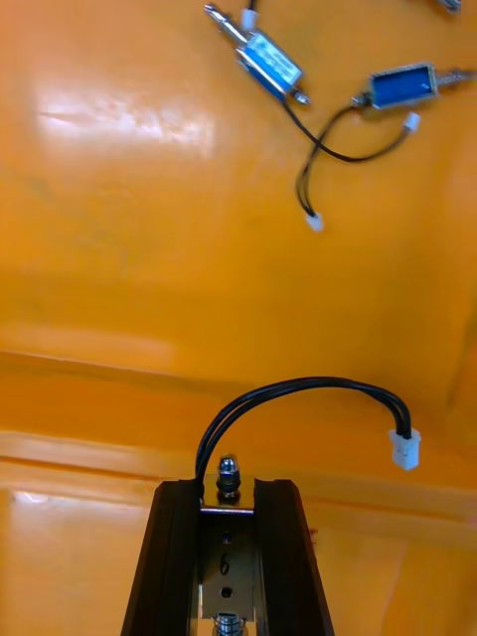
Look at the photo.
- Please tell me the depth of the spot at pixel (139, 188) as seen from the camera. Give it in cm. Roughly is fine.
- 21 cm.
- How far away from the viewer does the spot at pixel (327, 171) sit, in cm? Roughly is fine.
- 20 cm.
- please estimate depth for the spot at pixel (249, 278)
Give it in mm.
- 218 mm.
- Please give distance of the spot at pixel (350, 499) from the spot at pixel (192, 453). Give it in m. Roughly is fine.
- 0.08 m.
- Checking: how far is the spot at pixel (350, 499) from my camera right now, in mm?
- 178 mm.
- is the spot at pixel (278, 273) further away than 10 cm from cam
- Yes.
